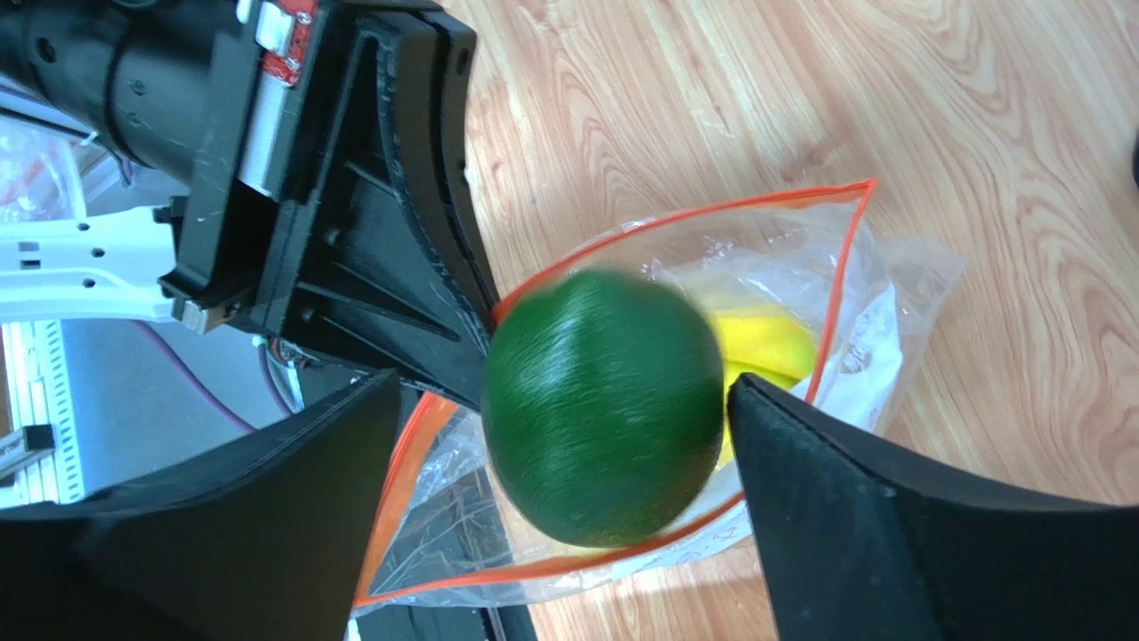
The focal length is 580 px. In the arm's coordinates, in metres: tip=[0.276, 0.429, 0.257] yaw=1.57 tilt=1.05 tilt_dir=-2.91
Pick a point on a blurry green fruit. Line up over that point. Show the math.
Blurry green fruit: pixel (601, 401)
Going straight down, the gripper lands at: (705, 388)
Offset right in the image ~ 0.016 m, ignoring height (the point only appears left of the landing spot because of the viewpoint)
Offset up in the image ~ -0.004 m
Image right, in the arm's axes = (cos(yaw), sin(yaw)) = (cos(1.57), sin(1.57)) = (0.001, 1.000)
Image up, in the arm's axes = (-sin(yaw), cos(yaw)) = (-1.000, 0.001)
Move = offset right * image right + offset up * image up = 0.016 * (0.001, 1.000) + (-0.004) * (-1.000, 0.001) = (0.004, 0.016) m
New position = tip + move = (0.276, 0.429) + (0.004, 0.016) = (0.280, 0.445) m
Length of the move = sqrt(0.004**2 + 0.016**2) = 0.016 m
Lined up to begin with (within 0.02 m)? 0.016 < 0.02, so yes
